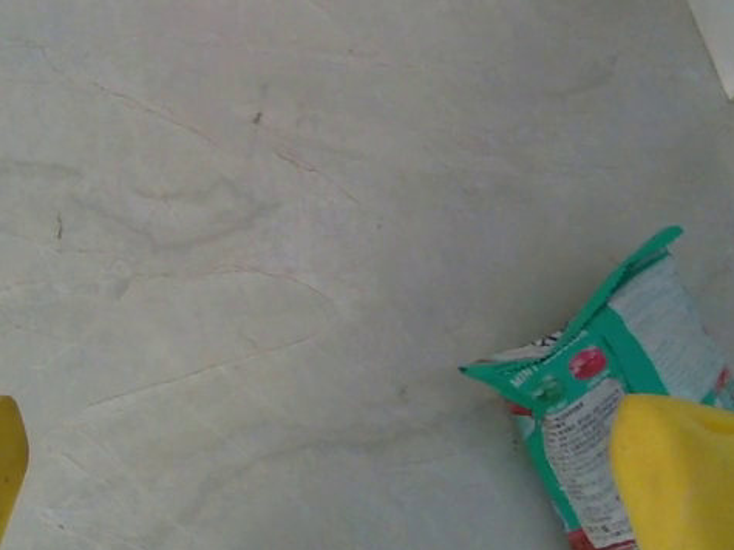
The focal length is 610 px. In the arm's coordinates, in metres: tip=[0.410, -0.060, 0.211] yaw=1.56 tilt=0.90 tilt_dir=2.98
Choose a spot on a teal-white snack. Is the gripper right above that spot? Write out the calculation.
Teal-white snack: at (635, 340)
Going straight down, the gripper lands at: (232, 459)
Error right in the image ~ 0.169 m
Error up in the image ~ 0.046 m
Image right, in the arm's axes = (cos(yaw), sin(yaw)) = (cos(1.56), sin(1.56)) = (0.011, 1.000)
Image up, in the arm's axes = (-sin(yaw), cos(yaw)) = (-1.000, 0.011)
Move = error right * image right + error up * image up = 0.169 * (0.011, 1.000) + 0.046 * (-1.000, 0.011) = (-0.044, 0.170) m
Goal = tip + move = (0.410, -0.060) + (-0.044, 0.170) = (0.366, 0.110) m
Distance to move = sqrt((-0.044)**2 + 0.170**2) = 0.176 m
Lined up (within 0.02 m)? 0.176 >= 0.02, so no
